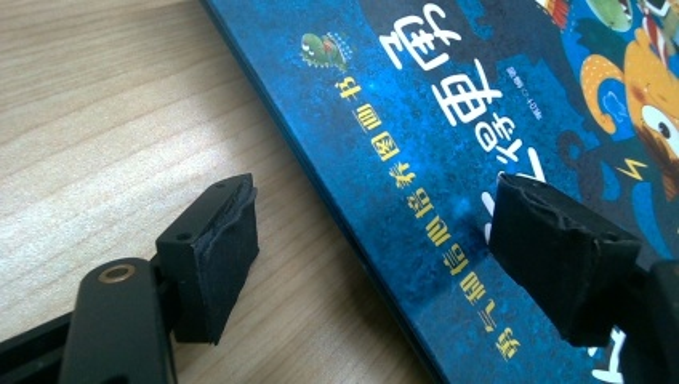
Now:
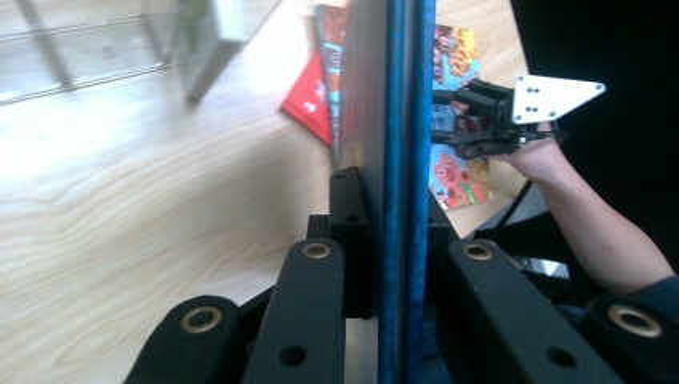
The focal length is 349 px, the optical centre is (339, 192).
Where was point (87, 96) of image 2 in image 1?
out of view
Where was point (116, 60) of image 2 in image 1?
out of view
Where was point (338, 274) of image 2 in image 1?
on the gripper
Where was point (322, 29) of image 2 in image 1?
out of view
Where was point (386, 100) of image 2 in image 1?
moved
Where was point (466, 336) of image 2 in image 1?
on the gripper
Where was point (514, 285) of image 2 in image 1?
on the gripper
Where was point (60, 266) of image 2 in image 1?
out of view
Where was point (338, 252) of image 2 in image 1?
on the gripper
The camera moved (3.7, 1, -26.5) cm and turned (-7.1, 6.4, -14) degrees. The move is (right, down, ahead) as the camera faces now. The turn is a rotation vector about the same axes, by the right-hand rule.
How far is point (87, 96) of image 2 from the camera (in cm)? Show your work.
In image 1: out of view, so can't triangulate
Depth by eye ≈ 28.8 cm
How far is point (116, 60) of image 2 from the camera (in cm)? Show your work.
In image 1: out of view, so can't triangulate
Depth by eye ≈ 30.0 cm
